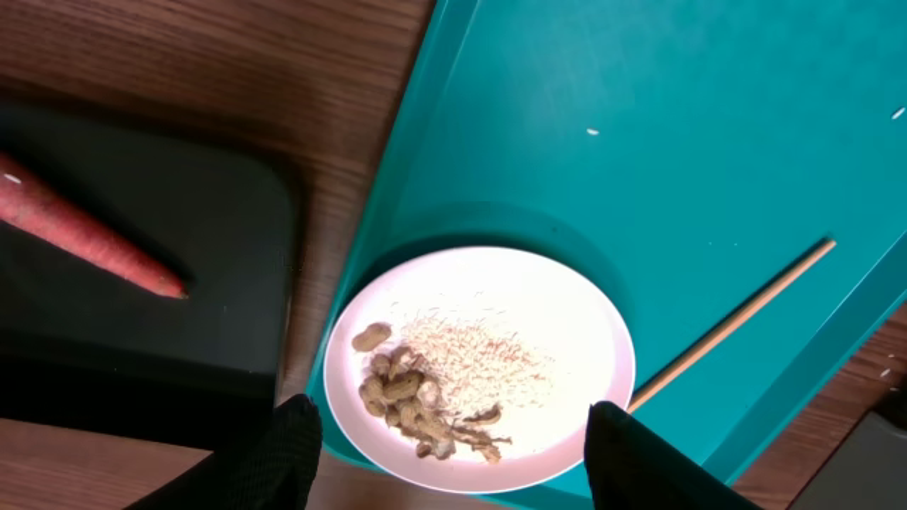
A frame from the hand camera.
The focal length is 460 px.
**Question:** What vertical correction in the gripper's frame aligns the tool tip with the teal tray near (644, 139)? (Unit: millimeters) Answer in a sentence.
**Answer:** In gripper coordinates, the vertical correction needed to align with the teal tray near (644, 139) is 22 mm up.

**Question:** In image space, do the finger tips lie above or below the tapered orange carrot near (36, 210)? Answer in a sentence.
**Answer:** In the photo, the finger tips are below the tapered orange carrot near (36, 210).

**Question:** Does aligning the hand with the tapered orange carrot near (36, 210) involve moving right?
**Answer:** No.

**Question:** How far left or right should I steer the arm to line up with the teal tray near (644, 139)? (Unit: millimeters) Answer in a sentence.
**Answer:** Centering the tool tip on the teal tray near (644, 139) calls for a sideways translation of 97 mm right.

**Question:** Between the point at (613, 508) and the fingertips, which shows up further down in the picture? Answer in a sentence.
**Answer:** The point at (613, 508) is further down in the picture.

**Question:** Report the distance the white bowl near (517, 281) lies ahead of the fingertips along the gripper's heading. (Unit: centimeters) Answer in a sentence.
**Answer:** The along-axis distance from the fingertips to the white bowl near (517, 281) works out to 15.7 cm.

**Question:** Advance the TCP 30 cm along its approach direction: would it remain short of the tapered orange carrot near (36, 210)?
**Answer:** No.

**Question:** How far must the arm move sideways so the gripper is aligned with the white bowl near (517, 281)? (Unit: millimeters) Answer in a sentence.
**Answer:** The lateral move that lines the hand up with the white bowl near (517, 281) is 36 mm right.

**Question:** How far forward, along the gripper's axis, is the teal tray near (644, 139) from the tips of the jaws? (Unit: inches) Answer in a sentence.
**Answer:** Counting only the direction the gripper points, the teal tray near (644, 139) is ahead of the jaw tips by 6.6 in.

